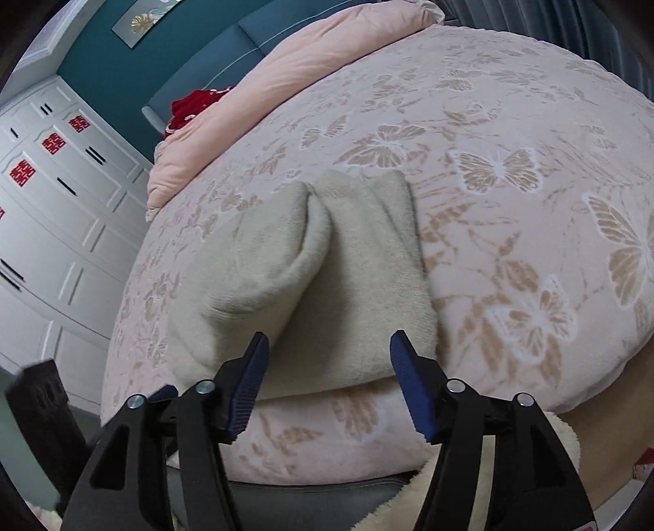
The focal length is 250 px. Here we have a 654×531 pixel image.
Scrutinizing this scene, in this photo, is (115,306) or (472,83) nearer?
(472,83)

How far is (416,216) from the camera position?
241 millimetres

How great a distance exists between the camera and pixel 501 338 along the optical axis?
0.146 meters

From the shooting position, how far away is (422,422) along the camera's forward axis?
6.8 centimetres

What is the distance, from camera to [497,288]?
0.163 meters

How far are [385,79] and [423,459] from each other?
0.750 meters

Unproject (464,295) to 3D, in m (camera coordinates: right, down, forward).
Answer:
(0.105, 0.016, 0.176)

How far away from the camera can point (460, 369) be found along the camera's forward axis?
0.501 feet

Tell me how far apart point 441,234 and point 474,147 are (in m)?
0.146

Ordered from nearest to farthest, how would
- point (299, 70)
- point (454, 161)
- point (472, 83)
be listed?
point (454, 161) → point (472, 83) → point (299, 70)

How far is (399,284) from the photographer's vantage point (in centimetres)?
18.7

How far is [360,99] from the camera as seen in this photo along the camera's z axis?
0.490 m

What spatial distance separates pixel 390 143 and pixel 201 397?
0.377m

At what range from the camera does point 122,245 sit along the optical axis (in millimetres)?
1333

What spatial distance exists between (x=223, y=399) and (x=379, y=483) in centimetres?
19.1

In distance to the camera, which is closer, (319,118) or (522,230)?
(522,230)

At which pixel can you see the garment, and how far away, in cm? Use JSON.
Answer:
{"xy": [327, 278], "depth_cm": 22.7}

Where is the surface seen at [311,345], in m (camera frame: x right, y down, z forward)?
(-0.014, 0.057, 0.199)
